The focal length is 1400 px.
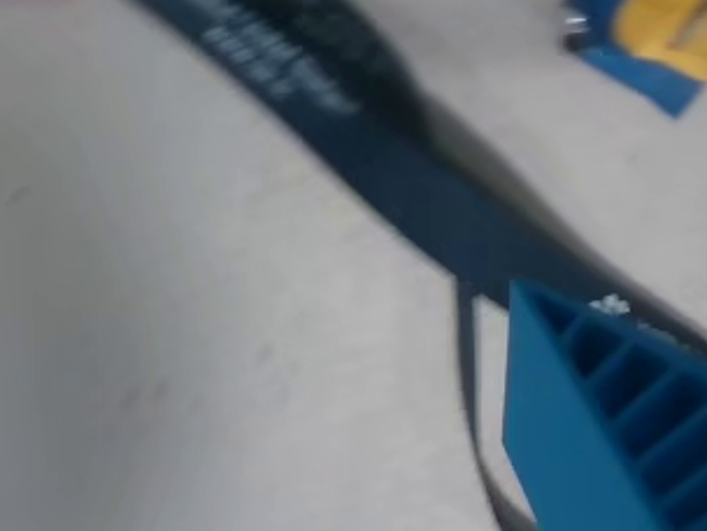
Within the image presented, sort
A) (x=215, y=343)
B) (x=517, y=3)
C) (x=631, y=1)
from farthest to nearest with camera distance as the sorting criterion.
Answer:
(x=215, y=343) → (x=517, y=3) → (x=631, y=1)

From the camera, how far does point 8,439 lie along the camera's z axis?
37.5 centimetres

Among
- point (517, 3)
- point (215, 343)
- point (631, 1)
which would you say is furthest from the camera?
point (215, 343)

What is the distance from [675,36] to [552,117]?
4.5cm

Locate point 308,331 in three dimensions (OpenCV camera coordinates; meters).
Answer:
(-0.012, 0.018, 0.370)

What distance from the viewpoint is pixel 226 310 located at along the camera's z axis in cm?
36.6

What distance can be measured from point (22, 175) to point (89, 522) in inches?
4.09

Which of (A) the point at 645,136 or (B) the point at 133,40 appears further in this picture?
(A) the point at 645,136

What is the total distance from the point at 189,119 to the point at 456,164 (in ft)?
0.218

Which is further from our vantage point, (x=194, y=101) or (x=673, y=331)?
(x=673, y=331)

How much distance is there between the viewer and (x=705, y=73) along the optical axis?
0.328m

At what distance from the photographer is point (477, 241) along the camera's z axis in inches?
13.48

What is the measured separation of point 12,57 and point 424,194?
0.104m

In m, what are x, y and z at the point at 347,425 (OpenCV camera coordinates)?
(-0.002, 0.043, 0.382)

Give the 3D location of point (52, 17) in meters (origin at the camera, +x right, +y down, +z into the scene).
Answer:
(-0.071, -0.059, 0.331)

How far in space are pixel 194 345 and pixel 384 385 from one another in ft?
0.172

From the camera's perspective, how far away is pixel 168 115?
13.51 inches

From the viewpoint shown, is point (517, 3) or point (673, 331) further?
point (673, 331)

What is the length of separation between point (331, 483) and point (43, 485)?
80 millimetres

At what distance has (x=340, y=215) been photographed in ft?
1.174

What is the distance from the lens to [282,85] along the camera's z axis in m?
0.336

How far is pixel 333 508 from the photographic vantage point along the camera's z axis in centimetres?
39.3

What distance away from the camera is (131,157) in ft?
1.137
